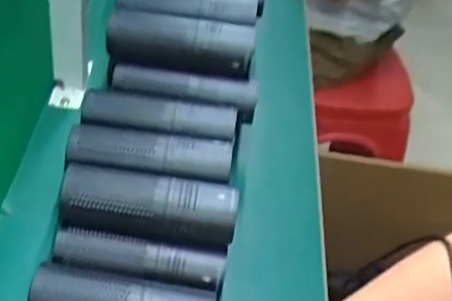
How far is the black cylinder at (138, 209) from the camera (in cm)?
57.8
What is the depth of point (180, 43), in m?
0.677
